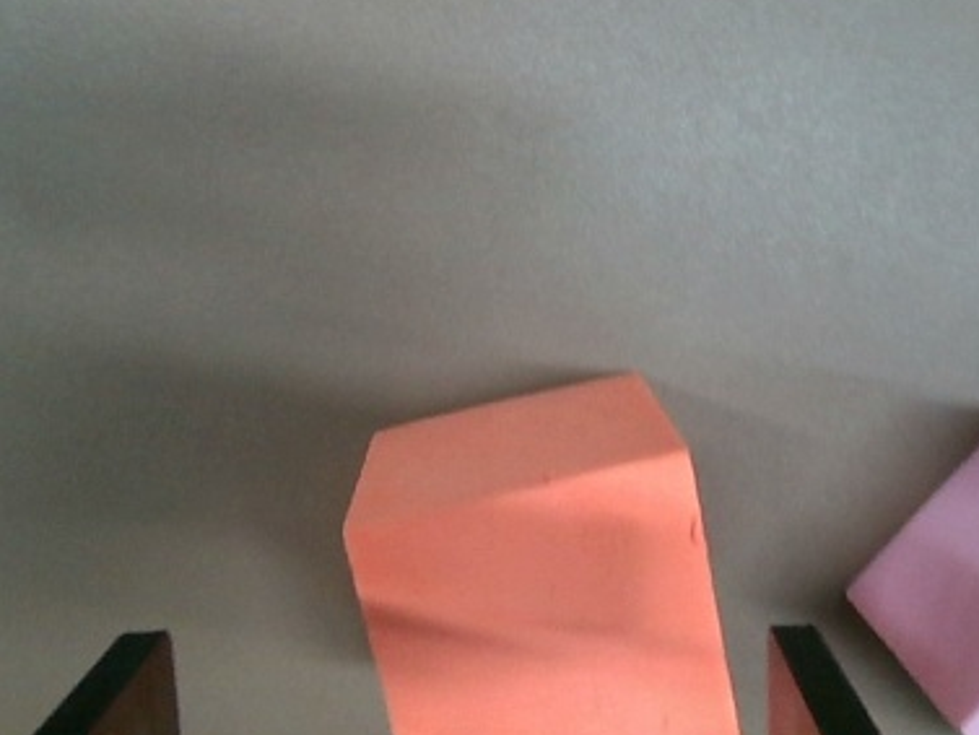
How far sideways must you move the gripper to be aligned with the orange block? right: 0.3 inches
Along the tool's up/down axis, how far is the orange block from the gripper's pointing line? up: 0.5 inches
how far ahead of the gripper tips is the orange block along its axis 0.4 inches
